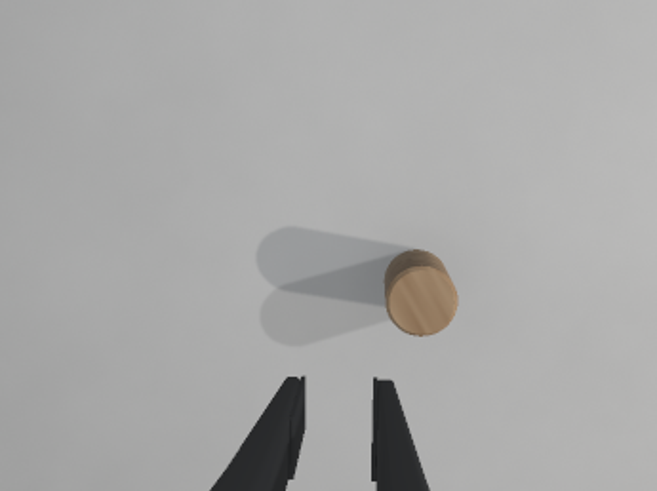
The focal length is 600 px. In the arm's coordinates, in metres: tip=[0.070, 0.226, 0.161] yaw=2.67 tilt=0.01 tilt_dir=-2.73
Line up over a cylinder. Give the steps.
Cylinder: pixel (419, 294)
Going straight down, the gripper lands at: (352, 294)
Offset right in the picture ~ 0.022 m
Offset up in the picture ~ 0.008 m
Picture right, in the arm's axes = (cos(yaw), sin(yaw)) = (cos(2.67), sin(2.67)) = (-0.891, 0.454)
Picture up, in the arm's axes = (-sin(yaw), cos(yaw)) = (-0.454, -0.891)
Move = offset right * picture right + offset up * picture up = 0.022 * (-0.891, 0.454) + 0.008 * (-0.454, -0.891) = (-0.023, 0.003) m
Target = tip + move = (0.070, 0.226) + (-0.023, 0.003) = (0.047, 0.229) m
Length of the move = sqrt((-0.023)**2 + 0.003**2) = 0.023 m
Already lined up (within 0.02 m)? 0.023 >= 0.02, so no
